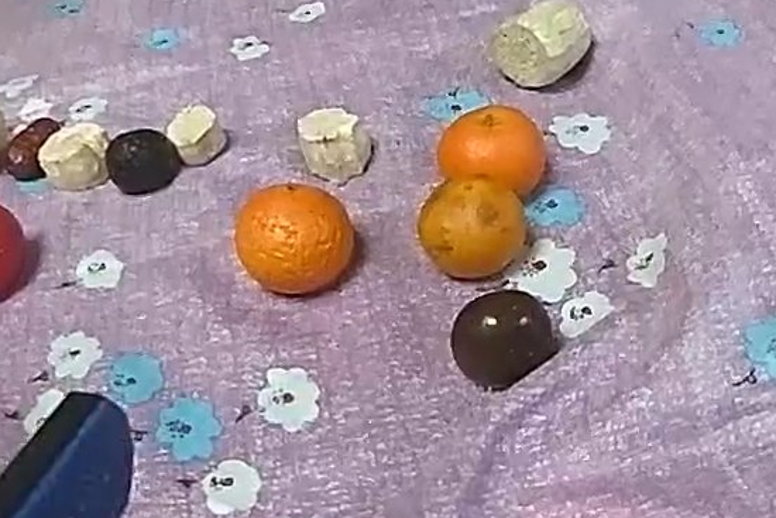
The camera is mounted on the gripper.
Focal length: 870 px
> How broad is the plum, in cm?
2.8 cm.
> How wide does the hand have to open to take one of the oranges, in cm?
3.6 cm.
